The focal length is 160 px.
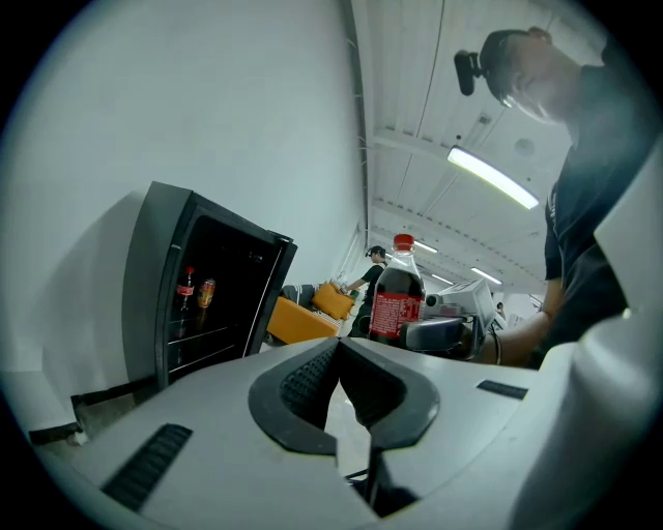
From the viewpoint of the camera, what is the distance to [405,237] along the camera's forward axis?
0.19 meters

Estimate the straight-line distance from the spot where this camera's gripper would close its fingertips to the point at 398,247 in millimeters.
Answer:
132

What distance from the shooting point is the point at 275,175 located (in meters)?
0.89

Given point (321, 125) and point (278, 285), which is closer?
point (278, 285)

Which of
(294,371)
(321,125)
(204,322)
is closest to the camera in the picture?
(294,371)

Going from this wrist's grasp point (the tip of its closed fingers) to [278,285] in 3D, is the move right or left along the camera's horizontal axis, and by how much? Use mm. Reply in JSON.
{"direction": "left", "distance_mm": 221}

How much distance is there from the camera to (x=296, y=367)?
0.07m

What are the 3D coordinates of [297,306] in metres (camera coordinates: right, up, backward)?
(-0.350, -0.422, -1.463)

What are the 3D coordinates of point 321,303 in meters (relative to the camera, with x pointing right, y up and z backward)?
(-0.171, -0.567, -2.143)

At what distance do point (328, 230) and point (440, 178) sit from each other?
1.83m

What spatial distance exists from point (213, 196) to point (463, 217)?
3.47 meters

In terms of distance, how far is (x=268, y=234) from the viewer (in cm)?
49.6

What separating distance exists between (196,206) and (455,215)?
343.8cm

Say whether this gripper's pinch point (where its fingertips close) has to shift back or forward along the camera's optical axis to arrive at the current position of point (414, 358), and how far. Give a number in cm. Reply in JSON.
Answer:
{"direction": "back", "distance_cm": 3.9}

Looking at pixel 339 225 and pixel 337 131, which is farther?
pixel 339 225

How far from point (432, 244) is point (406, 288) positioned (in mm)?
4319

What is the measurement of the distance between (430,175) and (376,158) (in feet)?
2.83

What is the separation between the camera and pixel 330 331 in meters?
1.36

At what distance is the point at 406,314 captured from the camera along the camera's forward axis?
161 mm

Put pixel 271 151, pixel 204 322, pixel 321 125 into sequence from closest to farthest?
1. pixel 204 322
2. pixel 271 151
3. pixel 321 125

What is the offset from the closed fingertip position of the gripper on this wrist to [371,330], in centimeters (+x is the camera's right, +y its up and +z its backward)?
(3.8, -2.9, -7.0)

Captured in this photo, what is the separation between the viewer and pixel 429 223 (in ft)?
9.85

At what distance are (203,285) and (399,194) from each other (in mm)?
3182

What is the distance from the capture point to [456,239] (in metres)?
2.83

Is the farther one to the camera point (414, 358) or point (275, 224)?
point (275, 224)

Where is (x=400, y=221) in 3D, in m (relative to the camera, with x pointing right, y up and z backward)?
(1.582, 1.016, -3.486)

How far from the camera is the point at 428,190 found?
224.8 centimetres
